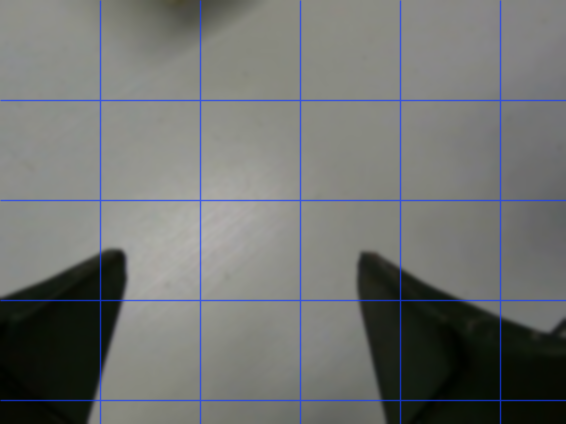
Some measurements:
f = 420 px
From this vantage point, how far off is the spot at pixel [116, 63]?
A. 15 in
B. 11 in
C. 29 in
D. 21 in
A
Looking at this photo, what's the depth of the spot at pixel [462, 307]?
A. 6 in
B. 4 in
B
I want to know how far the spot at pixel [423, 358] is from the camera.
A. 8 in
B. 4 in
B
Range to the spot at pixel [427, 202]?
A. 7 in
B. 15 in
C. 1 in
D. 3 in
B
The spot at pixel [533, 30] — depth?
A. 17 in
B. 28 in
A
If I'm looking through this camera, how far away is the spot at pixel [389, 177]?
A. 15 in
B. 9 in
A
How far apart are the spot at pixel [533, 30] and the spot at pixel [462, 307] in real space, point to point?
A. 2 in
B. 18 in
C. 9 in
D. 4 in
B
